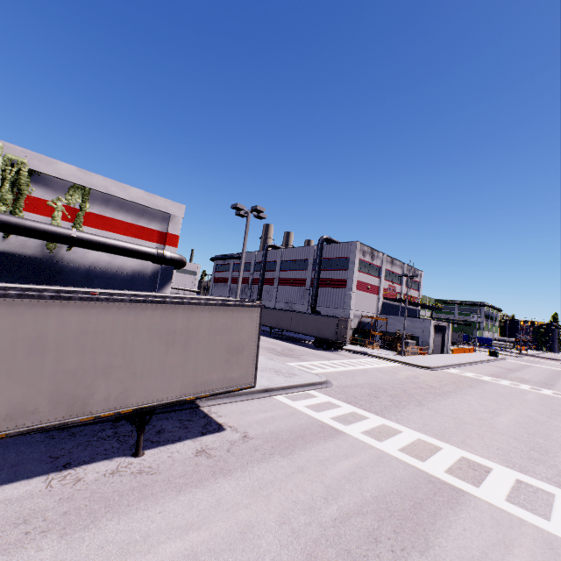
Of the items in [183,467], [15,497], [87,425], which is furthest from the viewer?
[87,425]

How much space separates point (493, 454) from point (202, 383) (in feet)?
34.2

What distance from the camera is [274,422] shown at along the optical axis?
1024cm

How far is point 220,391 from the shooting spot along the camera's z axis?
8367mm

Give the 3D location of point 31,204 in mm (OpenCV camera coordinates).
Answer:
(-14438, -4405, 16297)

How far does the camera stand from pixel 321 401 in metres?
13.3

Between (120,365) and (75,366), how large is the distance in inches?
34.1

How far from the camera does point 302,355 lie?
86.6ft

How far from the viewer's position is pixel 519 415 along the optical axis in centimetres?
1523

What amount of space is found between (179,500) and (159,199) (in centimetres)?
1972

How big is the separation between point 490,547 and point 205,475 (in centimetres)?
605

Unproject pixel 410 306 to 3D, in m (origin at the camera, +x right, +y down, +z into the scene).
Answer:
(25.07, 4.98, 54.03)

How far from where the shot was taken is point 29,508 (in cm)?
504

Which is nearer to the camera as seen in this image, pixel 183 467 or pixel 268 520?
pixel 268 520

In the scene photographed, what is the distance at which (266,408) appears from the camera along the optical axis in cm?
1155

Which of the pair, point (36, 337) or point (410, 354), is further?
point (410, 354)

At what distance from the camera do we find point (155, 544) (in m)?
4.65

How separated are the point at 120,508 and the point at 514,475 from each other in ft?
35.4

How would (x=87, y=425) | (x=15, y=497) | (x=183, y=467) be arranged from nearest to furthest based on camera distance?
1. (x=15, y=497)
2. (x=183, y=467)
3. (x=87, y=425)

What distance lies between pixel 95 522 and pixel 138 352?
10.3ft

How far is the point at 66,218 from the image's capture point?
1738 cm

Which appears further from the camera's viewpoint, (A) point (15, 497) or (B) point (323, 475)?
(B) point (323, 475)

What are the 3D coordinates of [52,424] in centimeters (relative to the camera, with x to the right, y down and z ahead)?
(-466, 295, 573)
